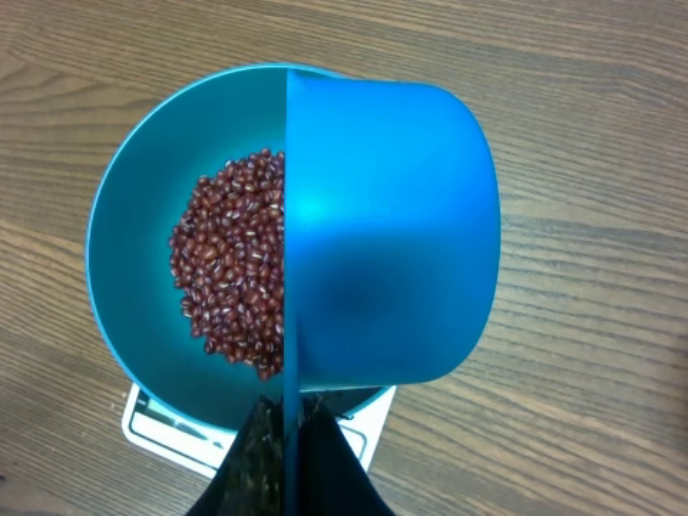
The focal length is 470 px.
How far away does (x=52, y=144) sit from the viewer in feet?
1.055

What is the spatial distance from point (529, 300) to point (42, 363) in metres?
0.324

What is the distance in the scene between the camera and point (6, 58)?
33.3 centimetres

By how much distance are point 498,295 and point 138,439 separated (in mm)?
241

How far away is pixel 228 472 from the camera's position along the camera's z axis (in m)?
0.064

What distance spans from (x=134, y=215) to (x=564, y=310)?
25.5cm

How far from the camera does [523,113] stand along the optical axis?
1.016 ft

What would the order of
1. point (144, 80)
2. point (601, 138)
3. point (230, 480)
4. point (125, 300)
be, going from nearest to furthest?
point (230, 480)
point (125, 300)
point (601, 138)
point (144, 80)

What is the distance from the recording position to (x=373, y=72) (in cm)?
31.8

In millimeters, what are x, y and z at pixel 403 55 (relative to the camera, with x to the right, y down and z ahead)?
(40, -138, 319)

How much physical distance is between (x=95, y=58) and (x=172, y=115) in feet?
0.553

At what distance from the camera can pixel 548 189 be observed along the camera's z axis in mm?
303

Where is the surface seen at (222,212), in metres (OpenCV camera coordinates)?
(-0.068, -0.025, 0.254)

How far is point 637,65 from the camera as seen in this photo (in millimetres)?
310

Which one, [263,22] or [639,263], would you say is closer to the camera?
[639,263]

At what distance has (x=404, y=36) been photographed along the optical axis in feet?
1.051

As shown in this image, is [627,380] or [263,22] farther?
[263,22]
